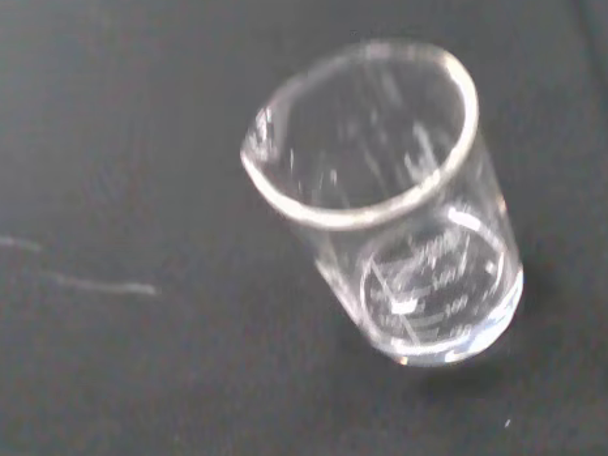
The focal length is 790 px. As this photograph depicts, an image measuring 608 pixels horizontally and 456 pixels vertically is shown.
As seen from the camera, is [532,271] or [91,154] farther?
[91,154]

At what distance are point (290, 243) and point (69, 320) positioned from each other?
106mm

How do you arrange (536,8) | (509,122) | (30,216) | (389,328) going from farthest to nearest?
(30,216)
(536,8)
(509,122)
(389,328)

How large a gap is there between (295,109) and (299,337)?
98 millimetres

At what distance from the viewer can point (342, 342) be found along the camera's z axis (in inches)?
11.93

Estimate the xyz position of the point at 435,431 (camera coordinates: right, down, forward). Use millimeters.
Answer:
(44, 69, 270)

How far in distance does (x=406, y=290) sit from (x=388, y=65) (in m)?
0.071

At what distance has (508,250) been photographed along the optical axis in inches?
10.59

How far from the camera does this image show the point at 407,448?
10.62 inches

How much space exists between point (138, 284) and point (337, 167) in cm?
13.3

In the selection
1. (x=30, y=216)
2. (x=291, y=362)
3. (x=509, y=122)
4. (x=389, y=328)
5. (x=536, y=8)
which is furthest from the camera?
(x=30, y=216)

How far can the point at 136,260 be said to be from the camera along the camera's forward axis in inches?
14.54

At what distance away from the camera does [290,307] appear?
0.322 meters

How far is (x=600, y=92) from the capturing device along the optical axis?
1.079 ft

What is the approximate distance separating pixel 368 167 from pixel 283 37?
0.592 ft

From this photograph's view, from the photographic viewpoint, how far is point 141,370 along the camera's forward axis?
0.331 m

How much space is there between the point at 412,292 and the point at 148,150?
0.680 feet

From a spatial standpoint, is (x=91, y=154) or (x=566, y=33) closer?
(x=566, y=33)

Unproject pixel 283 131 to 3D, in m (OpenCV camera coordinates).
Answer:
(-0.007, -0.031, 0.256)

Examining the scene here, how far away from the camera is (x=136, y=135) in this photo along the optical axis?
423mm

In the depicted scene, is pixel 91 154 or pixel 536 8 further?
pixel 91 154

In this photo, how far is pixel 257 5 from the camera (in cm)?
45.2

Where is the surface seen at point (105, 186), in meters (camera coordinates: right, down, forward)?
(-0.101, -0.021, 0.408)
